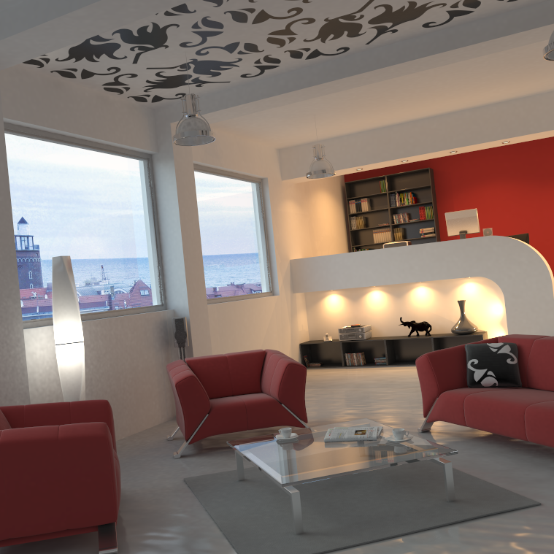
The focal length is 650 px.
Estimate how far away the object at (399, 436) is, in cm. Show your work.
Opposite edges: (385, 438), (411, 438)
Physical size ~ 16.6 cm
Size in the image = 411 - 385 = 26 px
Distance from the camera = focal length * physical size / size in the image = 650 * 16.6 / 26 = 415.0 cm
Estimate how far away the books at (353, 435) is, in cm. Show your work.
Opposite edges: (325, 435), (380, 433)
Physical size ~ 37.2 cm
Size in the image = sqrt((380 - 325)**2 + (435 - 433)**2) = 55 px
Distance from the camera = focal length * physical size / size in the image = 650 * 37.2 / 55 = 439.6 cm
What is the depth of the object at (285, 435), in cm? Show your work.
Opposite edges: (274, 436), (298, 436)
Physical size ~ 16.3 cm
Size in the image = 298 - 274 = 24 px
Distance from the camera = focal length * physical size / size in the image = 650 * 16.3 / 24 = 441.5 cm
